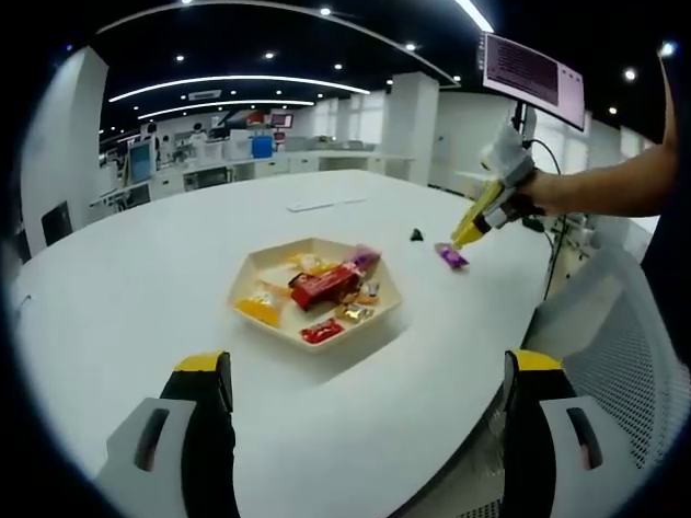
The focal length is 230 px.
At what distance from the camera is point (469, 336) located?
0.789 ft

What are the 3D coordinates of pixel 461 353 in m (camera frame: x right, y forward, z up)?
(0.127, 0.219, -0.106)

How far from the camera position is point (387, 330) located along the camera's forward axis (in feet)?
0.836

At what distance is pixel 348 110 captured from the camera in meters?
5.505

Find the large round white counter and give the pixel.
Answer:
(128, 324)

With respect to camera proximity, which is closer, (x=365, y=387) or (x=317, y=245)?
(x=365, y=387)

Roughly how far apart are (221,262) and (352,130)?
6.338 meters

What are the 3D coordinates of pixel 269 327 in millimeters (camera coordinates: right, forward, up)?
(-75, 214, -68)

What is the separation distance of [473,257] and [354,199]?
442 mm

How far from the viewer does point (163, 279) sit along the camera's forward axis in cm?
30.0

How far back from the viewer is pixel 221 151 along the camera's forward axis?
78.56 inches

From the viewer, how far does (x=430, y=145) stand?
159.47 inches

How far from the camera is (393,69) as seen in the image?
3.633 meters

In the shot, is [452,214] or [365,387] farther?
[452,214]

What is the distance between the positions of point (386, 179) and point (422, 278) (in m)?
0.939

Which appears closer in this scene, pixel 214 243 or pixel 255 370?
pixel 255 370

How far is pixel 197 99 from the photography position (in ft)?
12.969

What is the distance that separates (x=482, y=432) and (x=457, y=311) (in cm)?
17.4
